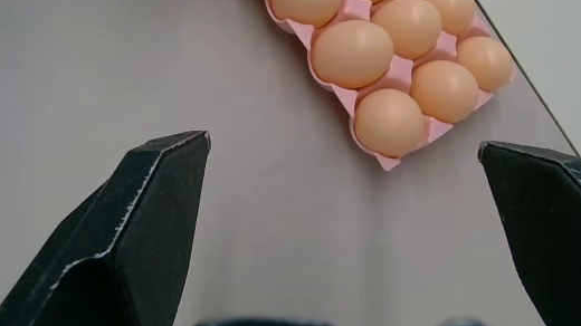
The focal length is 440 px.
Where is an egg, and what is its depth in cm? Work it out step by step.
Pixel: (411, 21)
Edge pixels: (393, 0), (429, 49)
Apparent size = √((429 - 393)² + (49 - 0)²) = 61 px
Real size ≈ 3.8 cm
Depth = focal length × real size / apparent size = 440 × 3.8 / 61 = 27.4 cm
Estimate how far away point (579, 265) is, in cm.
7.0
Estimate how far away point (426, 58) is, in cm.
27.8
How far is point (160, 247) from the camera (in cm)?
7.1
